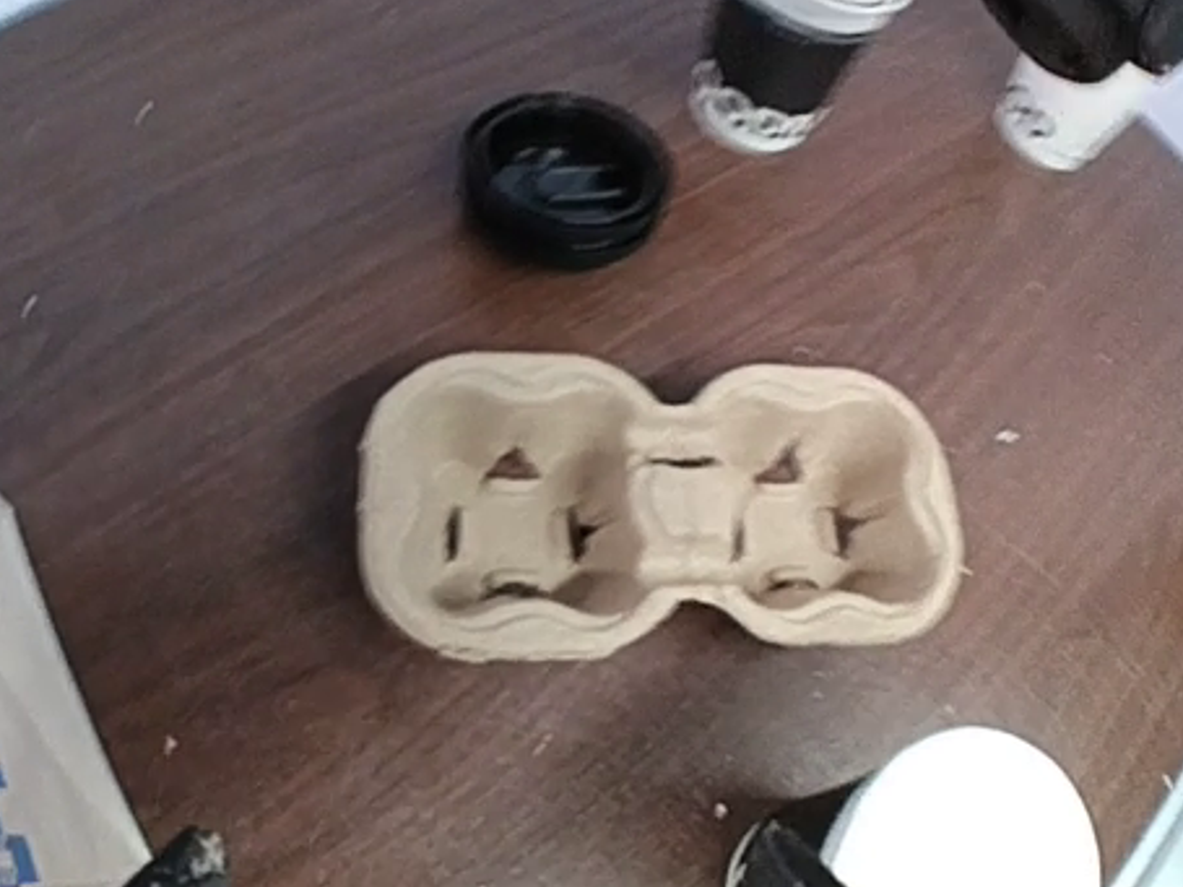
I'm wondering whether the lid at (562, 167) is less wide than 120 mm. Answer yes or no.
Yes.
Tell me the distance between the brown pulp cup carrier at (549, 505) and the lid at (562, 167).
151 mm.
